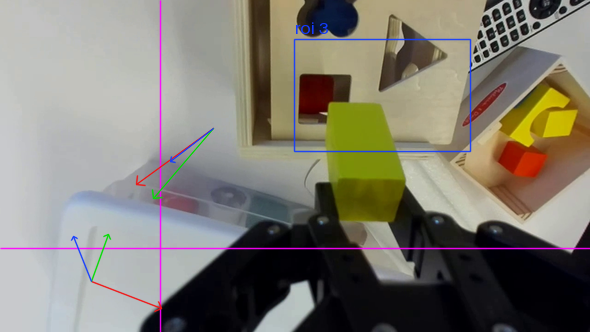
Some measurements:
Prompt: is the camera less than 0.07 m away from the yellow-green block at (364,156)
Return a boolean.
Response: false

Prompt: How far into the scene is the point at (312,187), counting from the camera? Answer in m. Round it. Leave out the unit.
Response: 0.42

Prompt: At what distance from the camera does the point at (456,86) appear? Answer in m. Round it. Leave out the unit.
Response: 0.23

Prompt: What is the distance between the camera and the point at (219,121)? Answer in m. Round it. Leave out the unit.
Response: 0.37

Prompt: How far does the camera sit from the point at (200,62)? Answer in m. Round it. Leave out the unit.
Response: 0.34

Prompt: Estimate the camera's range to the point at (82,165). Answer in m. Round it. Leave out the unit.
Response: 0.39

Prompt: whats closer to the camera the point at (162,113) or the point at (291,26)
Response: point at (291,26)

